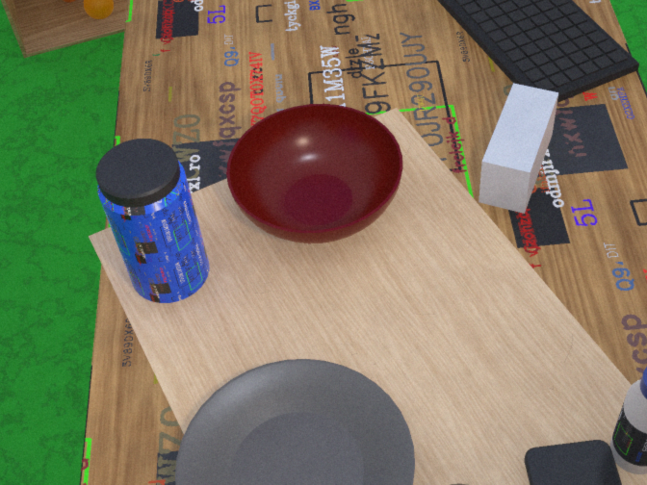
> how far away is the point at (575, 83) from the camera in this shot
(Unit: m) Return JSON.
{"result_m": 1.040}
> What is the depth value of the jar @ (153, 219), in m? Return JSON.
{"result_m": 0.815}
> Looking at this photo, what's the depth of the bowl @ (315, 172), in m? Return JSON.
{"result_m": 0.997}
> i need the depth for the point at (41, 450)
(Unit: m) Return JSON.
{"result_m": 1.871}
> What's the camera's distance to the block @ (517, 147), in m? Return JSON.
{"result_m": 0.925}
